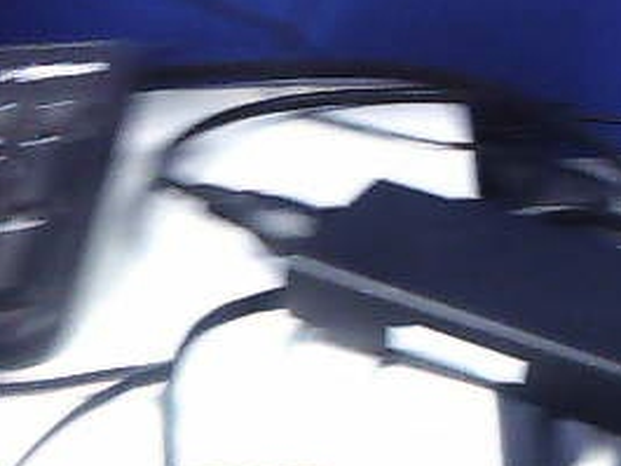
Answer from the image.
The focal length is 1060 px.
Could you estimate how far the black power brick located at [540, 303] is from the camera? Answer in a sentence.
Along the camera's viewing axis, the black power brick located at [540, 303] is 28.3 centimeters out.
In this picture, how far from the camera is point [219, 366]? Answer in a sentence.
The range from the camera to point [219, 366] is 30.3 centimeters.
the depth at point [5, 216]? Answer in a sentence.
In camera coordinates, point [5, 216] has a depth of 34.5 centimeters.
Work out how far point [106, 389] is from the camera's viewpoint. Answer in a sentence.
From where the picture was taken, point [106, 389] is about 29.7 centimeters away.
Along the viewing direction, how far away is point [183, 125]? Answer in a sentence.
Seen from the camera, point [183, 125] lies at a depth of 47.2 centimeters.
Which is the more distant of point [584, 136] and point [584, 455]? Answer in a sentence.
Looking at point [584, 136] and point [584, 455], the one further back is point [584, 136].
